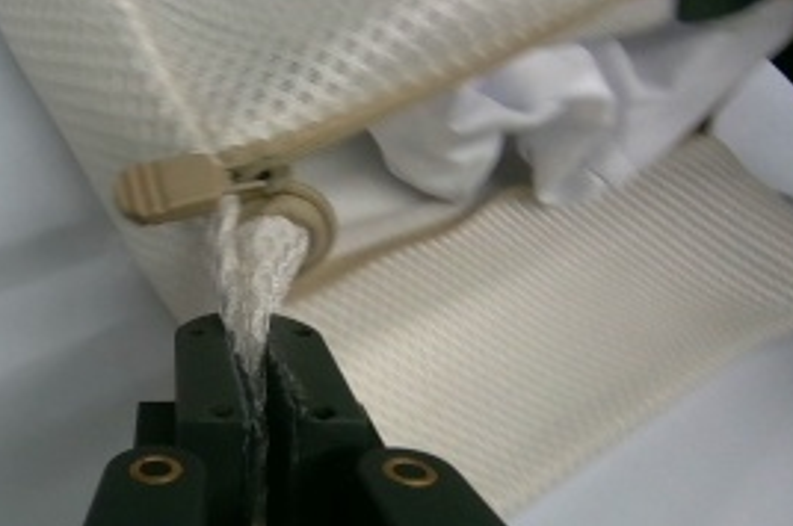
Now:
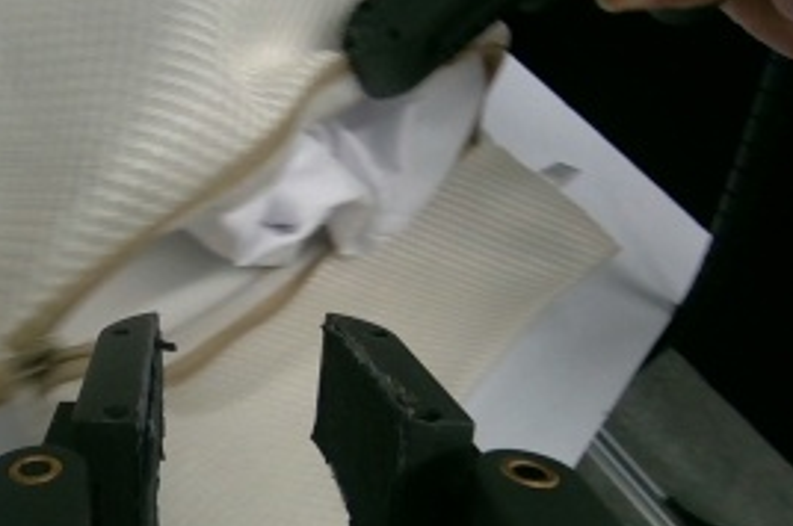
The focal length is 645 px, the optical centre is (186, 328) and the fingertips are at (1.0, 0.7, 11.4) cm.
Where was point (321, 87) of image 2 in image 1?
out of view
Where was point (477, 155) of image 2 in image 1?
[706, 143]
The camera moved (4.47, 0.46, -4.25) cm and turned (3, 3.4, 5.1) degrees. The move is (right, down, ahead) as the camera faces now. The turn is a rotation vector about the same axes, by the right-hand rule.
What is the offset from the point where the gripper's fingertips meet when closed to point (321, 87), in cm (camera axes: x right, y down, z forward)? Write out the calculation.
Match in image 1: out of view, so can't triangulate
Estimated depth ~ 17.4 cm
Right of the camera = (x - centre x) * depth / focal length = (321 - 186) * 17.4 / 645 = 3.6 cm
Down from the camera = (y - centre y) * depth / focal length = (87 - 328) * 17.4 / 645 = -6.5 cm
From the fingertips = (right, down, depth) - fingertips = (3.6, -6.5, 17.4) - (1.0, 0.7, 11.4) = (2.6, -7.2, 6.0) cm
Is that point where the fingertips would close? no
